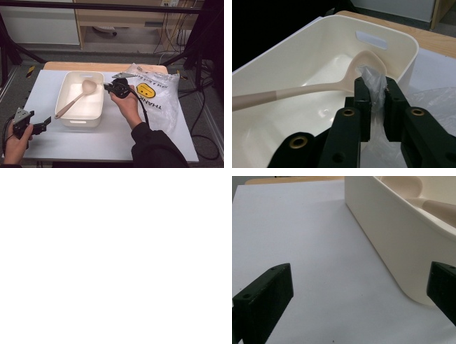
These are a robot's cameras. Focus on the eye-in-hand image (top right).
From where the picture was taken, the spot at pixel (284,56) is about 0.274 metres away.
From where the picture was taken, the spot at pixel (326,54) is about 0.328 metres away.
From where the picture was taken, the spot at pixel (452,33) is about 1.255 metres away.
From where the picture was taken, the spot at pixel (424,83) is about 0.265 metres away.
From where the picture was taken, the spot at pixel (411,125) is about 0.063 metres away.
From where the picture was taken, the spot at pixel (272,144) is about 0.258 metres away.
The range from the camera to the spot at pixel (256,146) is 0.263 metres.
